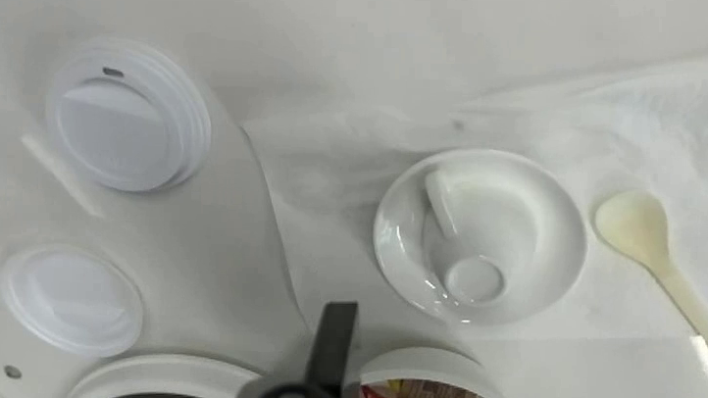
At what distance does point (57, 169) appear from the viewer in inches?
17.58

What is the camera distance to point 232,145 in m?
0.41

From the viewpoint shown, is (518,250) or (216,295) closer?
(518,250)

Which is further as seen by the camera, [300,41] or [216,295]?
[216,295]

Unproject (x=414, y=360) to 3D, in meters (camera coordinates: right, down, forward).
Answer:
(0.036, 0.096, 0.420)

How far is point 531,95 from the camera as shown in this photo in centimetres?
36.0

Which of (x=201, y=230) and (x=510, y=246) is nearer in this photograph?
(x=510, y=246)

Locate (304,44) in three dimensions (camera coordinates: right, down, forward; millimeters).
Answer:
(-24, -78, 373)

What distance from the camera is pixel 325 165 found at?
1.330 ft

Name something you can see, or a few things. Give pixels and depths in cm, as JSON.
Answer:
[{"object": "pale spoon", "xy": [643, 232], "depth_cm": 38.0}, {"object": "plate", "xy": [561, 239], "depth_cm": 38.8}]

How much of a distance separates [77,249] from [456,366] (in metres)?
0.25

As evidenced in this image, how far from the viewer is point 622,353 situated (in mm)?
433

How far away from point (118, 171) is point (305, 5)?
150 millimetres

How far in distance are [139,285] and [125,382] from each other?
0.233ft

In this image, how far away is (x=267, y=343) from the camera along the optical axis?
0.49 m

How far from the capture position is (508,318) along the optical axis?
0.41m

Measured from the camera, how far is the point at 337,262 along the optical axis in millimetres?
439

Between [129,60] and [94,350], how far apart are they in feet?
0.73
